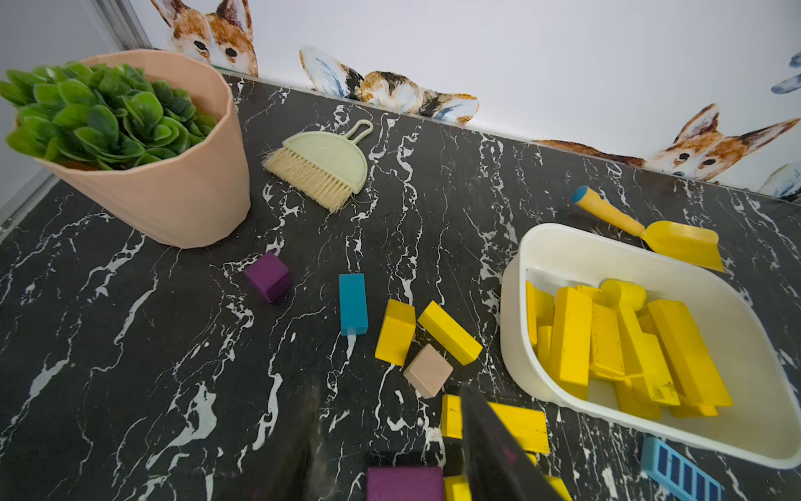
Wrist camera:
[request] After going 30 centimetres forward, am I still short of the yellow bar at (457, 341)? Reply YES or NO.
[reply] NO
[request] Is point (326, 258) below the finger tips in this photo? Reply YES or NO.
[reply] NO
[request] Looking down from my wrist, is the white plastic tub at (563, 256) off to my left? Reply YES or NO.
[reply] NO
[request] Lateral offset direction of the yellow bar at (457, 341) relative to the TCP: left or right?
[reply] Right
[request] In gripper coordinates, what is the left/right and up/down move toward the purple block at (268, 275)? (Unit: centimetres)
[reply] Left: 11.4 centimetres / down: 5.3 centimetres
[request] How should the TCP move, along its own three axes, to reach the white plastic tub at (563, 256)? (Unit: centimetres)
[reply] Right: 19.2 centimetres / down: 6.5 centimetres / forward: 21.2 centimetres
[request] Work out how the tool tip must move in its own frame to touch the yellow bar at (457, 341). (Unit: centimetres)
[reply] Right: 6.0 centimetres / down: 10.1 centimetres / forward: 12.8 centimetres
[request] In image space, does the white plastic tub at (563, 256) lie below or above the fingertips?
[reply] Above
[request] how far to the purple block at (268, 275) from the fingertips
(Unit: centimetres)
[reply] ~20.1 centimetres
